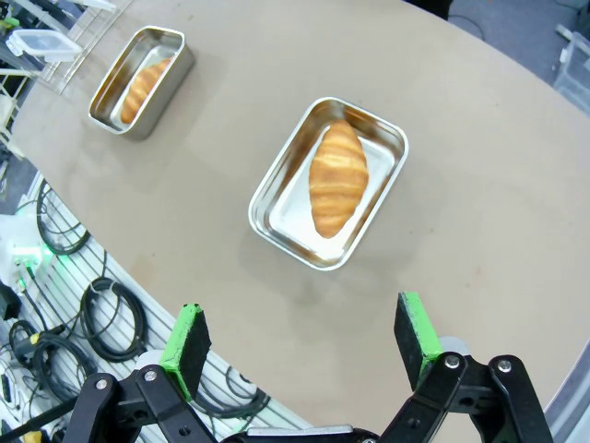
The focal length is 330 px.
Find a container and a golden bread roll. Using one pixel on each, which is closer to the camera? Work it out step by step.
Container: pixel (152, 45), depth ≈ 49.0 cm
Golden bread roll: pixel (338, 174), depth ≈ 37.1 cm
Compare the depths: 37.1 < 49.0
Answer: golden bread roll
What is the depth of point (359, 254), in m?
0.408
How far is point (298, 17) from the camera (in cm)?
45.9
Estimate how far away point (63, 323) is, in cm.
63.7
